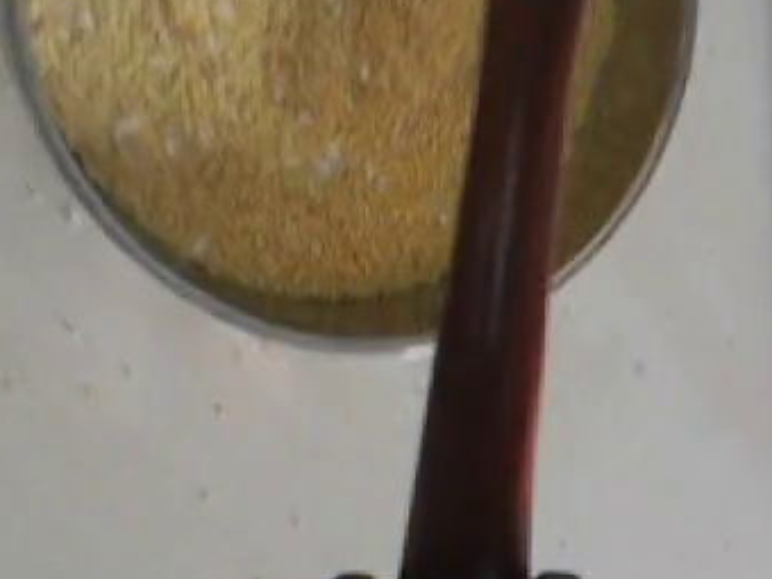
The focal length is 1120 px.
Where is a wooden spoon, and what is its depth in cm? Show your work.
Position in the image: (468, 543)
Edge pixels: (436, 356), (542, 369)
Size in pixels = sqrt((542 - 436)**2 + (369 - 356)**2) = 107 px
Real size ~ 1.1 cm
Distance from the camera = focal length * real size / size in pixels = 1120 * 1.1 / 107 = 11.5 cm
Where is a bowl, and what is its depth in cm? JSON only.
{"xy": [639, 89], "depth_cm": 23.9}
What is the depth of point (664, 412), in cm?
34.6
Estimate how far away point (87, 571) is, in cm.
26.8
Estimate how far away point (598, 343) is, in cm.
32.8
